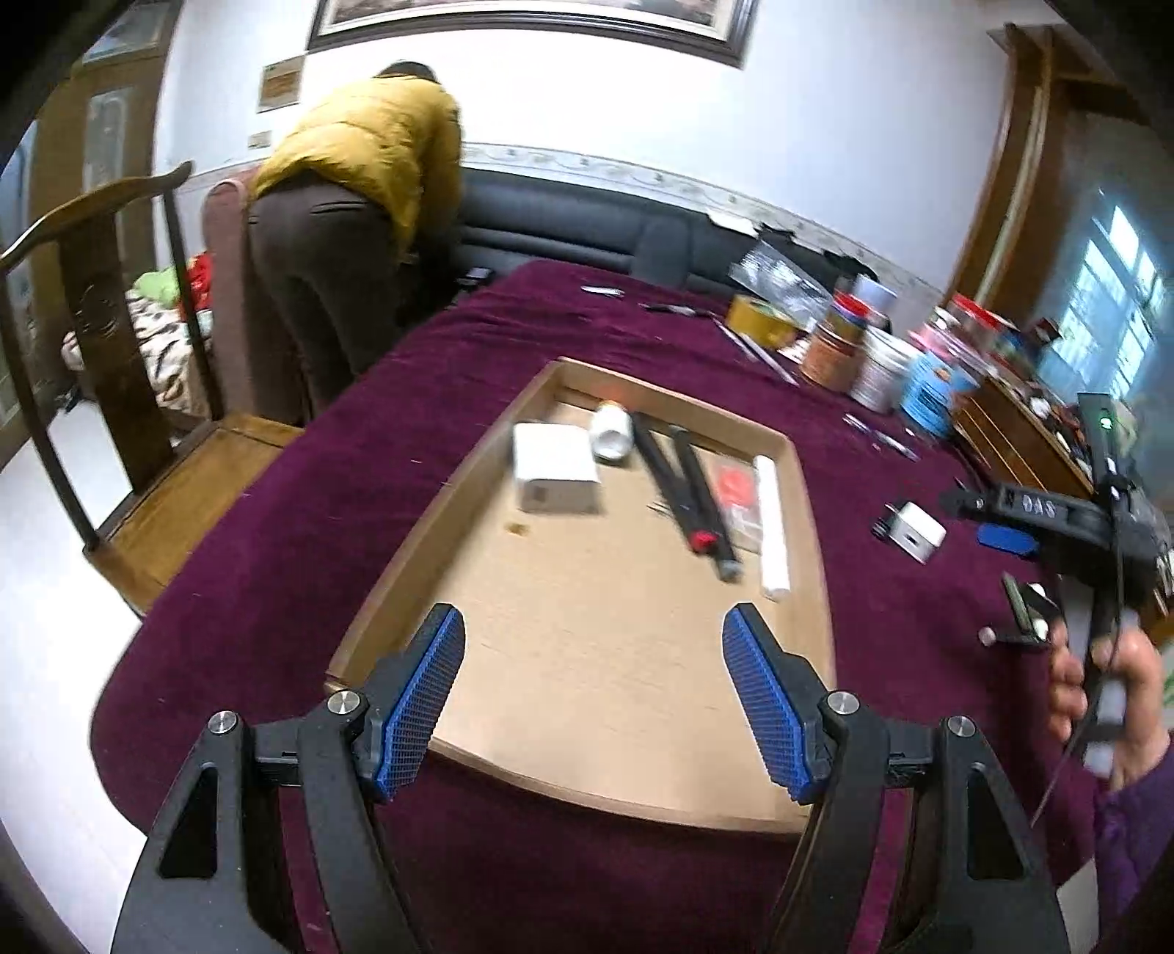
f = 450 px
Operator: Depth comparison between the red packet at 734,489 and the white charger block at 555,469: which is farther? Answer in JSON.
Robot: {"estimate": "red packet"}
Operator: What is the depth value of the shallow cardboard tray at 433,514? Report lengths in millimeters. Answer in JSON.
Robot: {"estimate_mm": 207}
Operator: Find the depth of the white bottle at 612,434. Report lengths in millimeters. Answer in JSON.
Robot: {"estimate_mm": 305}
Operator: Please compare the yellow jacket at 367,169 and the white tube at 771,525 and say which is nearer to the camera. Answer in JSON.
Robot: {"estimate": "white tube"}
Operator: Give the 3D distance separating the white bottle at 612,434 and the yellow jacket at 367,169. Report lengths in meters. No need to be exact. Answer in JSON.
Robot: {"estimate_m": 0.73}
